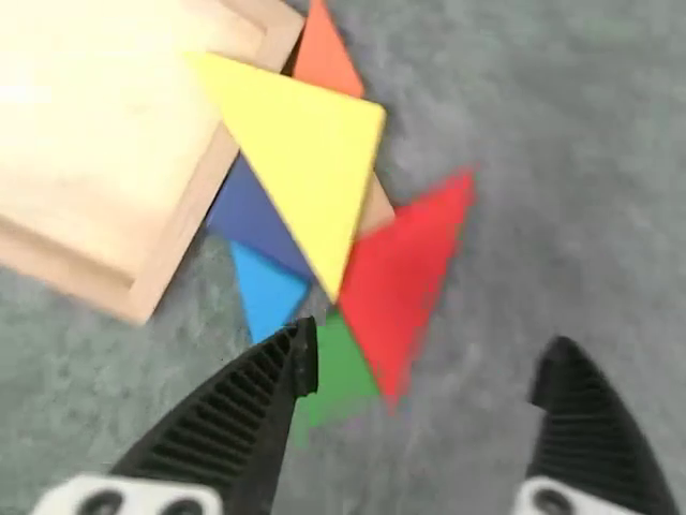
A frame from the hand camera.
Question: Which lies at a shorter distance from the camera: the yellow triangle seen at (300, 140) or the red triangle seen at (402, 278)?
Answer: the yellow triangle

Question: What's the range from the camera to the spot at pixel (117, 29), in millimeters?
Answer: ~164 mm

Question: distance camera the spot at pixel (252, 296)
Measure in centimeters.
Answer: ~18.0 cm

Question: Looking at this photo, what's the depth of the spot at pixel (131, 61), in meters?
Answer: ~0.167 m

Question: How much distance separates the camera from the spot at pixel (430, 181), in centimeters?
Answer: ~19.3 cm

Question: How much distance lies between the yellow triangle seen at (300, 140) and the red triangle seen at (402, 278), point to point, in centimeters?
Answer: ~6.6 cm

